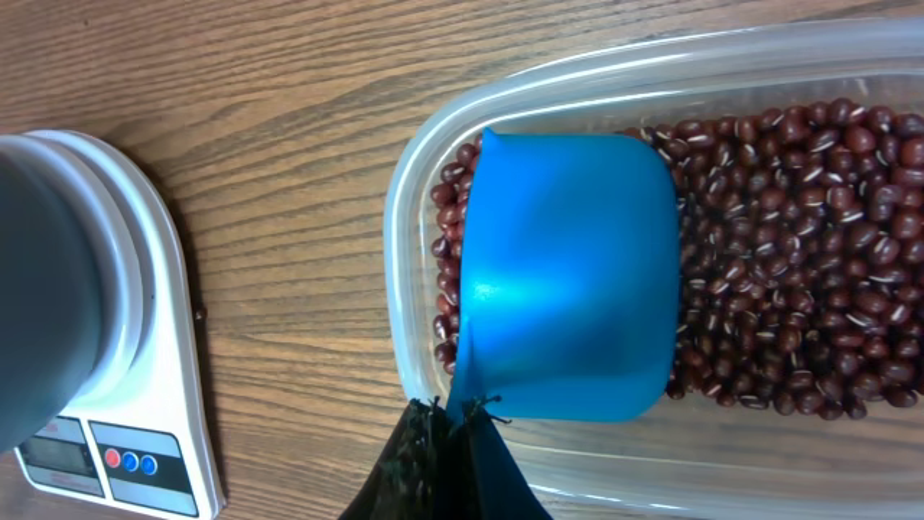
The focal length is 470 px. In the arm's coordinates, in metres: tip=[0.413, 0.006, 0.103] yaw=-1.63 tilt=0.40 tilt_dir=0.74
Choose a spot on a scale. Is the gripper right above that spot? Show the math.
Scale: at (120, 455)
Going straight down, the gripper lands at: (533, 302)
Offset right in the picture ~ -0.230 m
Offset up in the picture ~ -0.107 m
Picture right, in the arm's axes = (cos(yaw), sin(yaw)) = (cos(-1.63), sin(-1.63)) = (-0.059, -0.998)
Picture up, in the arm's axes = (-sin(yaw), cos(yaw)) = (0.998, -0.059)
Move = offset right * picture right + offset up * picture up = -0.230 * (-0.059, -0.998) + (-0.107) * (0.998, -0.059) = (-0.093, 0.236) m
New position = tip + move = (0.413, 0.006) + (-0.093, 0.236) = (0.320, 0.242) m
Distance to move = sqrt((-0.093)**2 + 0.236**2) = 0.254 m
Lined up (within 0.02 m)? 0.254 >= 0.02, so no
